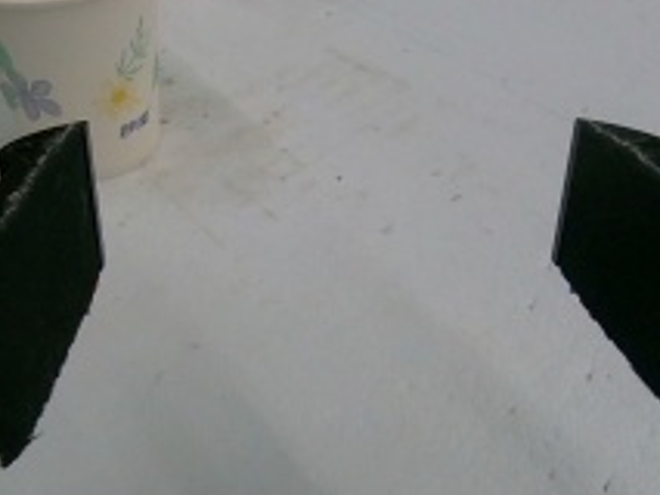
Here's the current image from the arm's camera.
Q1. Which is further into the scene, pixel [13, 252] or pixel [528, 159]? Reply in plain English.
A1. Of the two, pixel [13, 252] and pixel [528, 159], the farther is pixel [528, 159].

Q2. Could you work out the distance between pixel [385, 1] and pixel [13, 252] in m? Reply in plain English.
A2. The segment joining pixel [385, 1] and pixel [13, 252] has a length of 0.315 metres.

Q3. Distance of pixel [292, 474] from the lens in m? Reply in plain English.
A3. Seen from the camera, pixel [292, 474] lies at a depth of 0.179 metres.

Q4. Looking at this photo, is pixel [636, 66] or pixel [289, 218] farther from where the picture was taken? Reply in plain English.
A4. Of pixel [636, 66] and pixel [289, 218], the more remote from the camera is pixel [636, 66].

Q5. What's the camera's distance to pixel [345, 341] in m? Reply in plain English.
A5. The distance from the camera to pixel [345, 341] comes out to 0.207 metres.

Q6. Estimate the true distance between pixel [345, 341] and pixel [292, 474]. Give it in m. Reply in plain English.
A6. Pixel [292, 474] lies at a distance from pixel [345, 341] of about 0.044 metres.

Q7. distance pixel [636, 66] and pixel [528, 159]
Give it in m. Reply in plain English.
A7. The segment joining pixel [636, 66] and pixel [528, 159] has a length of 0.096 metres.

